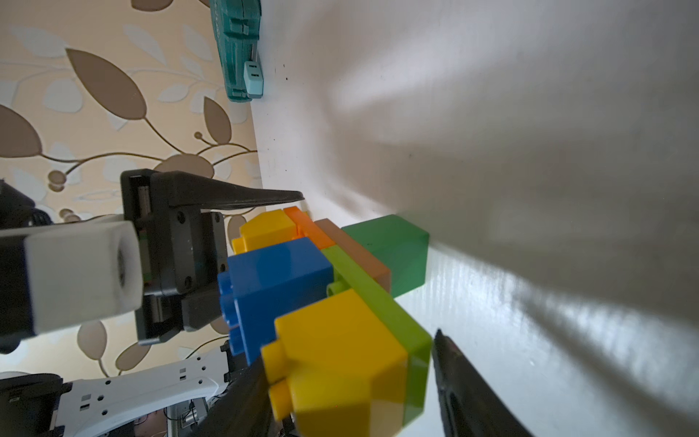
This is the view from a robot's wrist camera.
The left/right displacement of the lime plate @ (374, 299) relative to the tool tip is 7 mm right.
Looking through the camera, the lime plate @ (374, 299) is about 86 mm away.
